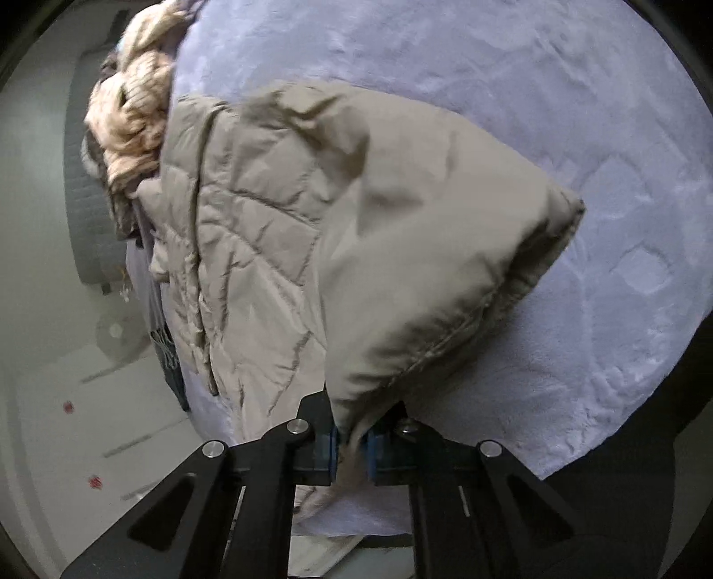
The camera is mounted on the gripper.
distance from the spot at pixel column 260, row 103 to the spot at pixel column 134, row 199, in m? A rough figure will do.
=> 0.67
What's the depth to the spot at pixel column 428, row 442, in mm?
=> 68
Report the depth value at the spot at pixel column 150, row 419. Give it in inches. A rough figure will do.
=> 62
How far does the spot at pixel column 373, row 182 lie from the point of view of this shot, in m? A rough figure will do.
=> 0.08
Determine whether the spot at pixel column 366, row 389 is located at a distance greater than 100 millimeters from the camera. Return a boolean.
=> False
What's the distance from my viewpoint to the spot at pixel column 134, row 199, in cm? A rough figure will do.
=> 54
